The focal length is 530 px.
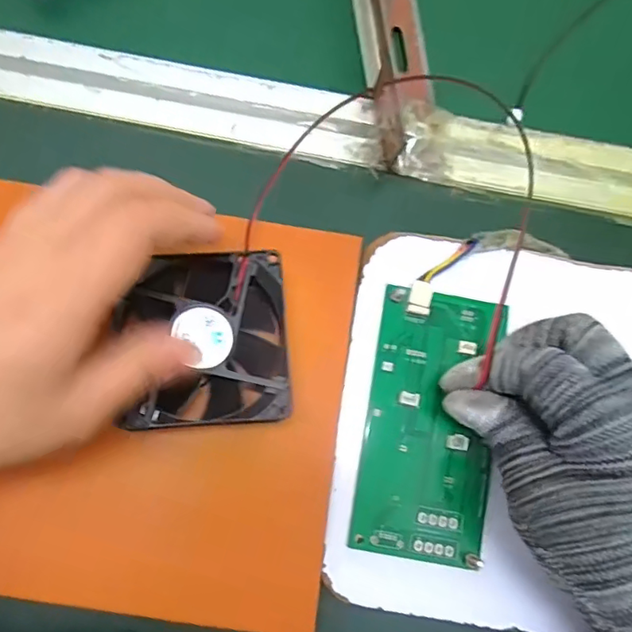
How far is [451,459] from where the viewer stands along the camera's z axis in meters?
0.27

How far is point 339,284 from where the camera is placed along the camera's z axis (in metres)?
0.28

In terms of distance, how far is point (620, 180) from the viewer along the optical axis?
1.153 feet

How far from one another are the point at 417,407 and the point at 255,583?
120 millimetres

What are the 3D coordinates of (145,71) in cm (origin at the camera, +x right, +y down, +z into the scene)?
(-10.1, -14.1, 31.3)

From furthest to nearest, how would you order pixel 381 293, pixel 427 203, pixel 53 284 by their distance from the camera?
pixel 427 203 > pixel 381 293 > pixel 53 284

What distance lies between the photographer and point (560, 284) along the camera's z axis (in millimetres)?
307

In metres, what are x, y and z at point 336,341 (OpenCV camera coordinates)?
(0.009, 0.015, 0.278)

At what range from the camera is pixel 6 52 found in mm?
304

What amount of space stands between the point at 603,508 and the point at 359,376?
0.381ft

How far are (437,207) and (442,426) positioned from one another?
0.431ft

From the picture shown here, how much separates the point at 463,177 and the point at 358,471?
0.18m

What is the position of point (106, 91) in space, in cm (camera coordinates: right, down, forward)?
(-12.5, -13.1, 31.3)

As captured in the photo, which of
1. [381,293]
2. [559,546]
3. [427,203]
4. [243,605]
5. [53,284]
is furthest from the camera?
[427,203]

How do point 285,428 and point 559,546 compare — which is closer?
point 559,546

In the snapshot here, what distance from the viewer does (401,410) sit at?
27.4 centimetres

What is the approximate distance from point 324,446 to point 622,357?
131 mm

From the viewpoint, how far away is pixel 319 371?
0.27 metres

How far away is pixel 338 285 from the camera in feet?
0.93

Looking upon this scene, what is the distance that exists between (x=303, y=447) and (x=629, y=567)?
0.14 metres

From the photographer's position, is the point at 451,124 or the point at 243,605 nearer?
the point at 243,605

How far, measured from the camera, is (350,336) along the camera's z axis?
0.28m

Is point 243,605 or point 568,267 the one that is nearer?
point 243,605
